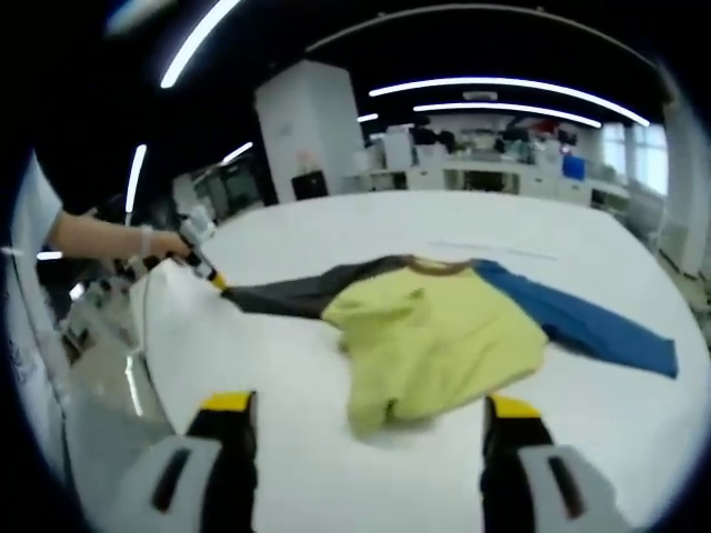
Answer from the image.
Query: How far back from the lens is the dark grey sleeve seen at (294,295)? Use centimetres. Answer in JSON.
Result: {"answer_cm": 42}
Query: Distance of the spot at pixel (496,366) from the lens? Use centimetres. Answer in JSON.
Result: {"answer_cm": 21}
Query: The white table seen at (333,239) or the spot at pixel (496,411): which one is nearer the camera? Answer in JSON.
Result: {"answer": "spot at pixel (496,411)"}
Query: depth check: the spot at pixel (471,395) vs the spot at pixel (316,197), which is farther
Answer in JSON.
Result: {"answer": "spot at pixel (316,197)"}
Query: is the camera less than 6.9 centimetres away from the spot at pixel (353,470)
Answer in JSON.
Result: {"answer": false}
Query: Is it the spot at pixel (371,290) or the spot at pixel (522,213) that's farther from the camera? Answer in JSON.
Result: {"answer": "spot at pixel (522,213)"}
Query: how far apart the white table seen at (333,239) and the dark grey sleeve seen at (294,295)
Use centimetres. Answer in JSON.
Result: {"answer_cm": 28}
